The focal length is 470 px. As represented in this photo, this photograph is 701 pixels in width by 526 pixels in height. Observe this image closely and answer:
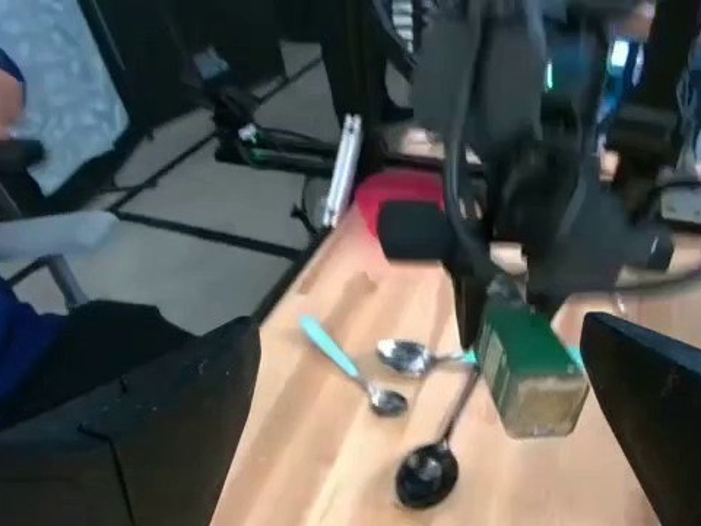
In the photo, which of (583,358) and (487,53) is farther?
(487,53)

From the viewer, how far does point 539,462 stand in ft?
1.217

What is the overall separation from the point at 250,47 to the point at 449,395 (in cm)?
344.1

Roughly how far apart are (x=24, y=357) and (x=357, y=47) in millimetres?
656

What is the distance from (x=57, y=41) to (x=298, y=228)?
1.380 meters

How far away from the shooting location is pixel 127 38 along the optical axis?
2666 mm

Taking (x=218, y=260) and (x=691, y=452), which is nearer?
(x=691, y=452)

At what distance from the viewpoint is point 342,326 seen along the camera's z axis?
50.8 cm

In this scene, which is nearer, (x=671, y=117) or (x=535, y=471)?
(x=535, y=471)

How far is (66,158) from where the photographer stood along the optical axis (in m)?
2.255

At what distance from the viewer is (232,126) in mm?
772

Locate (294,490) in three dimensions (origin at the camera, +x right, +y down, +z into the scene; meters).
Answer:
(-0.044, 0.181, 0.383)

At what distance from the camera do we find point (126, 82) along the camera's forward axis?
268.6cm

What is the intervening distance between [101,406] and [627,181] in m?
0.534

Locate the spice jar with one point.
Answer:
(529,371)

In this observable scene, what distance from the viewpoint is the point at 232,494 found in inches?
15.22

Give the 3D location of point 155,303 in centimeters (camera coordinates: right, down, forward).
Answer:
(-72.2, 14.9, 183.3)

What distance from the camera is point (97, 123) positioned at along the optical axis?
96.07 inches
